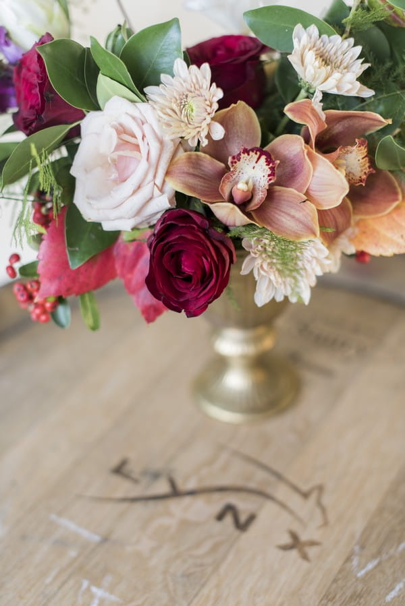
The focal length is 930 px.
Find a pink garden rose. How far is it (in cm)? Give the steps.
Position in the image: (123, 166)
Edge pixels: (122, 229), (123, 100)
Size in pixels = √((123 − 122)² + (229 − 100)²) = 129 px
Real size ≈ 7.7 cm
Depth = focal length × real size / size in pixels = 930 × 7.7 / 129 = 55.5 cm
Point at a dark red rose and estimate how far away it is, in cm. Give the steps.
Position in the image: (188, 262)
Edge pixels: (185, 209), (191, 316)
Size in pixels = √((191 − 185)² + (316 − 209)²) = 107 px
Real size ≈ 6.3 cm
Depth = focal length × real size / size in pixels = 930 × 6.3 / 107 = 54.8 cm
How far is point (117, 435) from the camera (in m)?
0.729
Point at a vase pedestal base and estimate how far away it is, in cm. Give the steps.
Position in the image: (246, 388)
Edge pixels: (195, 395), (298, 381)
Size in pixels = √((298 − 195)² + (395 − 381)²) = 104 px
Real size ≈ 8.5 cm
Depth = focal length × real size / size in pixels = 930 × 8.5 / 104 = 76.0 cm
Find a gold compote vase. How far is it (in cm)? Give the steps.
Position in the image: (244, 357)
Edge pixels: (241, 251), (246, 420)
Size in pixels = √((246 − 241)² + (420 − 251)²) = 169 px
Real size ≈ 13.7 cm
Depth = focal length × real size / size in pixels = 930 × 13.7 / 169 = 75.4 cm
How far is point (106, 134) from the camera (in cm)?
54.9
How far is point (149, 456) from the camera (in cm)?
70.9
